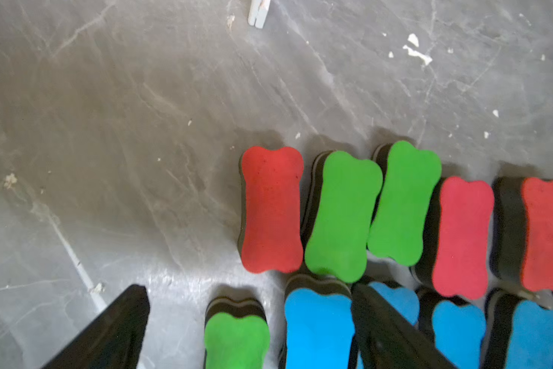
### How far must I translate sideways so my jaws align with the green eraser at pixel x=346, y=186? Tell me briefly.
About 2.5 inches right.

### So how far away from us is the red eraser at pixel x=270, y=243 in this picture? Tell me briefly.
Its depth is about 6.0 inches.

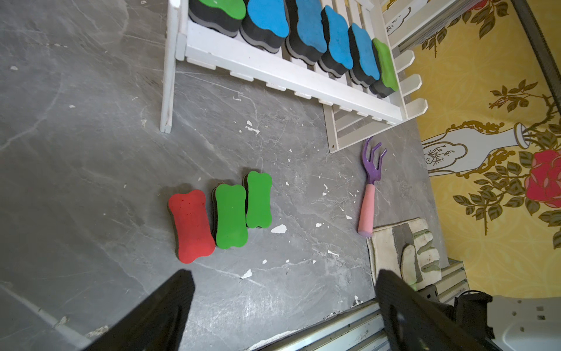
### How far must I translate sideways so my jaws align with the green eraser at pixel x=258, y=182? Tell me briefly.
About 1.3 inches left.

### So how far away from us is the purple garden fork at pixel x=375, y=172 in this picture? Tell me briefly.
Its depth is about 17.4 inches.

